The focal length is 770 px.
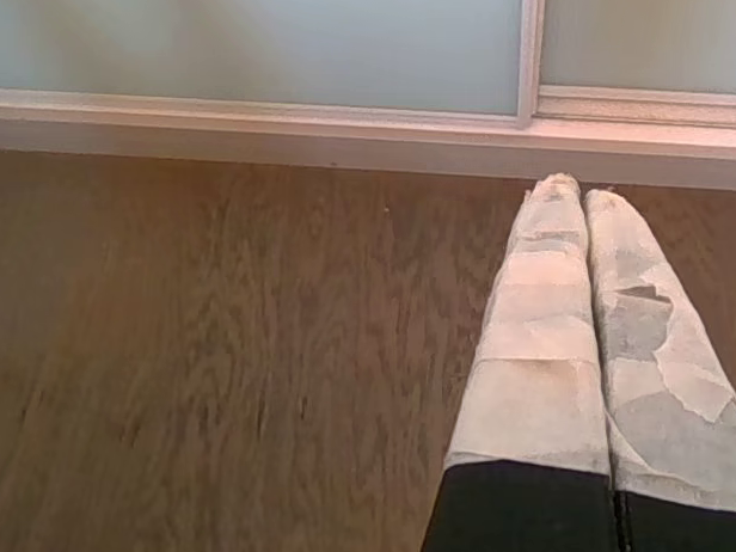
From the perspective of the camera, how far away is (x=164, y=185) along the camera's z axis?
85.1cm

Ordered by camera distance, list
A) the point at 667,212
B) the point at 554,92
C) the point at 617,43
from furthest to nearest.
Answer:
the point at 667,212 > the point at 554,92 > the point at 617,43

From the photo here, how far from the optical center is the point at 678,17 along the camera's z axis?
0.57 metres

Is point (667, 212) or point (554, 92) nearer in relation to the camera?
point (554, 92)

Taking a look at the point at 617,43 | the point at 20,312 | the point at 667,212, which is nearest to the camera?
the point at 617,43

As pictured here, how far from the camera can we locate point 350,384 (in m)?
0.73

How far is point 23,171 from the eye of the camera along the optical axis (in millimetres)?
881

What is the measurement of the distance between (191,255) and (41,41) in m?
0.23

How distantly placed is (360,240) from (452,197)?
10.4 cm

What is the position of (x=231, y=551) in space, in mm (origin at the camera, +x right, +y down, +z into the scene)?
(-111, 233, 690)

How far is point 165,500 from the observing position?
71.8 cm

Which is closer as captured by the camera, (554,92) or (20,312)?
(554,92)

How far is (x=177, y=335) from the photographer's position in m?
0.78

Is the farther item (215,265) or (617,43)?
(215,265)

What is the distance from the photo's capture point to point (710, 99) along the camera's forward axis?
65.1 centimetres

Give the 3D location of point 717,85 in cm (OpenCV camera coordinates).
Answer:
(30.7, -16.8, 63.4)

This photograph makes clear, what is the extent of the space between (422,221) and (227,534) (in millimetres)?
339

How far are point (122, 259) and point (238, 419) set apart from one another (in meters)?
0.21

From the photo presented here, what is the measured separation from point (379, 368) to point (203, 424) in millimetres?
164

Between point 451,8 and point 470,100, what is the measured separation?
0.13 m

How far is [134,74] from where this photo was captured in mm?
778

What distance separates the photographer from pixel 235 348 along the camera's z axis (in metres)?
0.77

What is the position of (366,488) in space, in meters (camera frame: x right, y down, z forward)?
(0.001, 0.185, 0.692)
